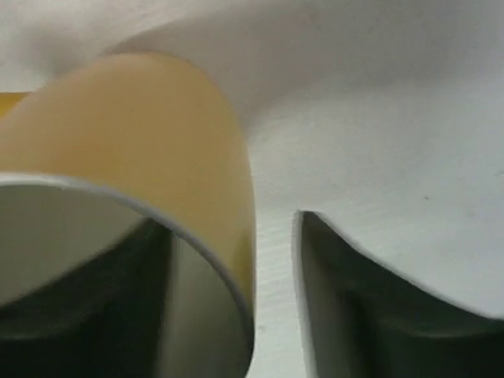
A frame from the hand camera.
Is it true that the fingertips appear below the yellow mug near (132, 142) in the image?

yes

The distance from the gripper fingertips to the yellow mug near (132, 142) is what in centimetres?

5.5

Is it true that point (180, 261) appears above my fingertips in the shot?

no

